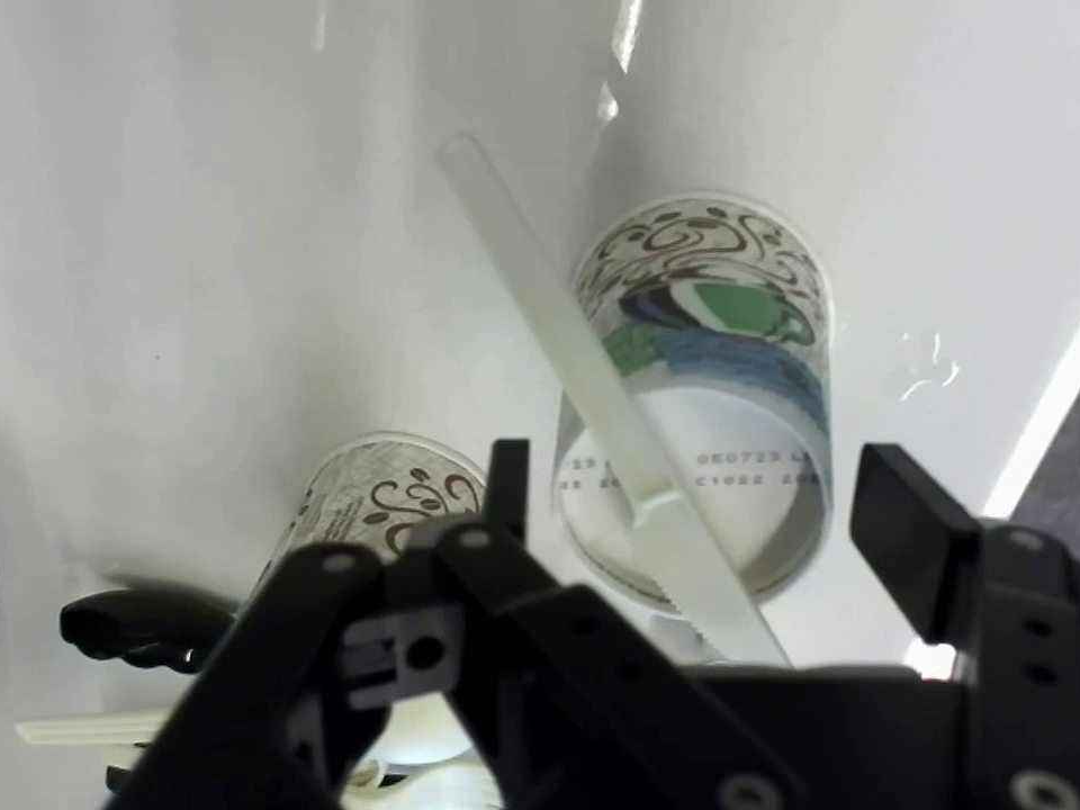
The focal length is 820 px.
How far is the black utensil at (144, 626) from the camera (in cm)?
37.8
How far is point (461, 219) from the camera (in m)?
0.278
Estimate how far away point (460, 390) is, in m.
0.309
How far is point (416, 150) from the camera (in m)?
0.270
